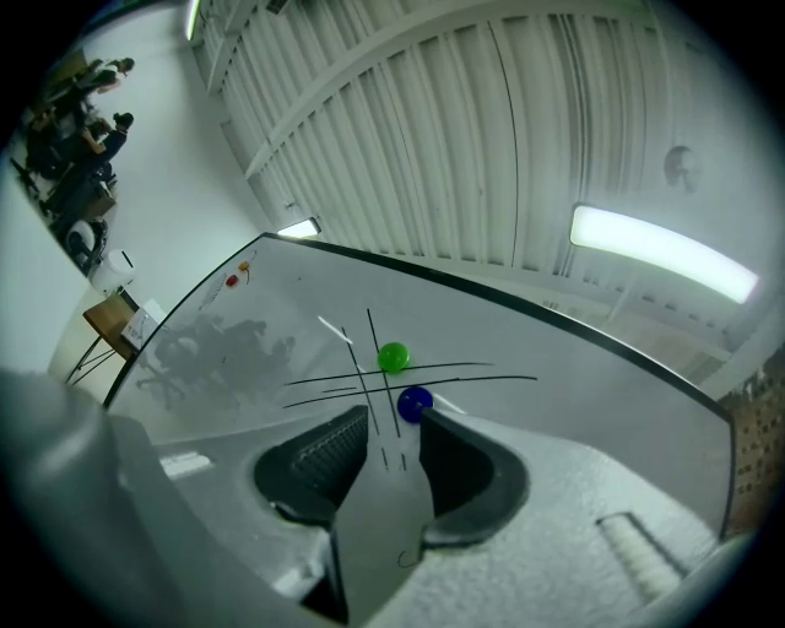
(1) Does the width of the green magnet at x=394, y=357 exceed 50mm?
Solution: no
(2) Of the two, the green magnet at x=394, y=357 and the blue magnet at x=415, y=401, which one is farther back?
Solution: the green magnet
